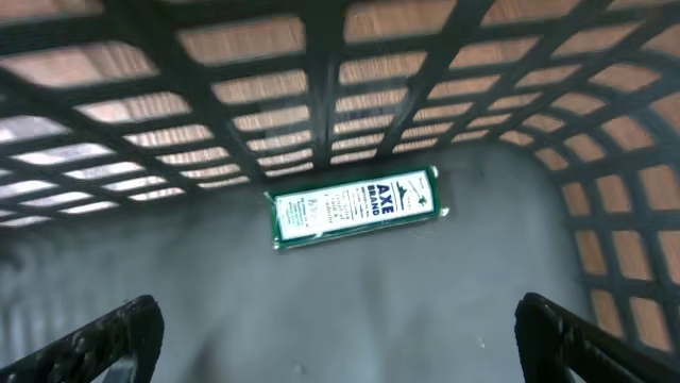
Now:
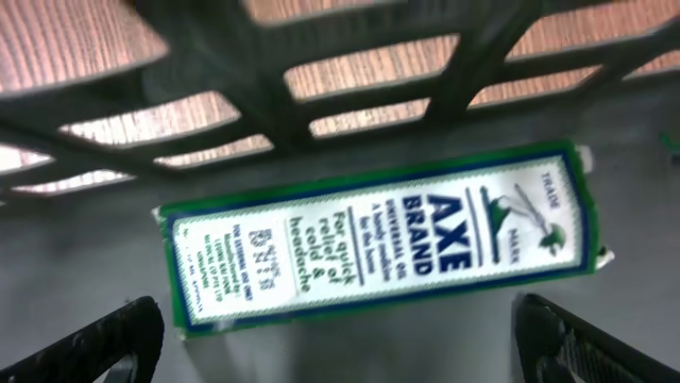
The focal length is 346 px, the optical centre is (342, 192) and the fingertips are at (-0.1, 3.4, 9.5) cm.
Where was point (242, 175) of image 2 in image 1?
[292, 176]
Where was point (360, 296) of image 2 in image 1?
[352, 224]
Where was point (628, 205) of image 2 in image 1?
[461, 195]
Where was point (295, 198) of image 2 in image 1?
[326, 186]
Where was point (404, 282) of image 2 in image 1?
[369, 218]
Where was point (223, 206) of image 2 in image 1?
[296, 190]
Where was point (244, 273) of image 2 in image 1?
[305, 217]
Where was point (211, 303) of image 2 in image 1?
[292, 230]
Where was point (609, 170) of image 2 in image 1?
[452, 180]
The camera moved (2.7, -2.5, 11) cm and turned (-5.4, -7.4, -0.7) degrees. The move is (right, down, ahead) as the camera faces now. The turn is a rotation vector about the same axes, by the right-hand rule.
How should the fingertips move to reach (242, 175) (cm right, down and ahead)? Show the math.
Same point in image 1: (292, 176)
Lens distortion: small
With the camera's turn undone = (292, 176) rotated by (5.4, 7.4, 0.7) degrees = (337, 143)
Disparity in x = 337 − 242 = 95 px
Pixels from centre = 337 − 342 = -5 px
Depth = (focal length × move right − pixels from centre × move ahead) / disparity = (346 × 2.7 − (-5) × 11) / 95 = (934.2 − (-55)) / 95 = 989.2 / 95 = 10.4 cm
Right of the camera = (x − centre x) × depth / focal length = (242 − 342) × 10.4 / 346 = -3.0 cm
Down from the camera = (y − centre y) × depth / focal length = (175 − 192) × 10.4 / 346 = -0.5 cm
From the fingertips = (right, down, depth) − fingertips = (-3.0, -0.5, 10.4) − (-0.1, 3.4, 9.5) = (-2.9, -3.9, 0.9) cm
If I closed now, would that point be between the fingertips? no
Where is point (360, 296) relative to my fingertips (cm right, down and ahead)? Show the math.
Same point in image 1: (352, 224)
Lens distortion: small
With the camera's turn undone = (352, 224) rotated by (5.4, 7.4, 0.7) degrees = (397, 192)
Disparity in y = 192 − 296 = -104 px
Pixels from centre = 192 − 192 = 0 px
Depth = (focal length × move down − pixels from centre × move ahead) / disparity = (346 × (-2.5) − 0 × 11) / (-104) = (-865 − 0) / (-104) = -865 / (-104) = 8.3 cm
Right of the camera = (x − centre x) × depth / focal length = (360 − 342) × 8.3 / 346 = 0.4 cm
Down from the camera = (y − centre y) × depth / focal length = (296 − 192) × 8.3 / 346 = 2.5 cm
From the fingertips = (right, down, depth) − fingertips = (0.4, 2.5, 8.3) − (-0.1, 3.4, 9.5) = (0.5, -0.9, -1.2) cm
If I closed now, would that point be between the fingertips? maybe
